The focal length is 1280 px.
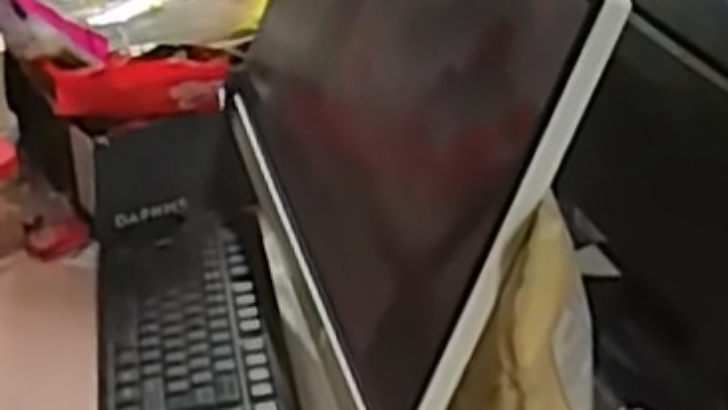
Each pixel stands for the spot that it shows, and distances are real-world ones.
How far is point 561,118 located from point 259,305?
45.1 cm

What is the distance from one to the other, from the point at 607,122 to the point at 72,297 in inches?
20.34

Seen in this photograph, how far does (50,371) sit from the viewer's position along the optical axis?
3.434 ft

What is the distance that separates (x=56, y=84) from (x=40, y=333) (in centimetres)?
21.9

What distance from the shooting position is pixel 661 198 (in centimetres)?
92.4

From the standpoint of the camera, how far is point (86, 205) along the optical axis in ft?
3.92

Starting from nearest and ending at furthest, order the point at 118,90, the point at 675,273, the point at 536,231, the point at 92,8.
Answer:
the point at 536,231 < the point at 675,273 < the point at 118,90 < the point at 92,8

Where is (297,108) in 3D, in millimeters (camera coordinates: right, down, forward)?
(-61, -89, 1176)

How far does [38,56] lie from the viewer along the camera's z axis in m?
1.23

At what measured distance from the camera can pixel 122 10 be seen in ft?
4.26

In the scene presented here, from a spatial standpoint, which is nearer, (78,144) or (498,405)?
(498,405)

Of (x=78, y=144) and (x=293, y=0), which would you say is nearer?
(x=78, y=144)

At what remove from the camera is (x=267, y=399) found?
0.99 metres

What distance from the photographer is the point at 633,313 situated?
3.334 feet

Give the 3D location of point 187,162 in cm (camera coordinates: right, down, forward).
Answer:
(-16.1, -4.0, 118.5)

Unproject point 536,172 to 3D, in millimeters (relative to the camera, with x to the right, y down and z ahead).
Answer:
(95, -18, 711)

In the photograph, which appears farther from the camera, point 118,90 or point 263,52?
point 263,52

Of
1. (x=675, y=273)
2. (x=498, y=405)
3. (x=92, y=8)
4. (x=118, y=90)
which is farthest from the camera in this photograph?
(x=92, y=8)

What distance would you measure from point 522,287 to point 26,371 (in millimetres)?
486

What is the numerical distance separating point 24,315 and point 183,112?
22.2 cm

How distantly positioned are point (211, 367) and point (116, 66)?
29.8 centimetres

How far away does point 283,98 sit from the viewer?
3.984 feet

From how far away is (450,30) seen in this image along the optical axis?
0.84 meters
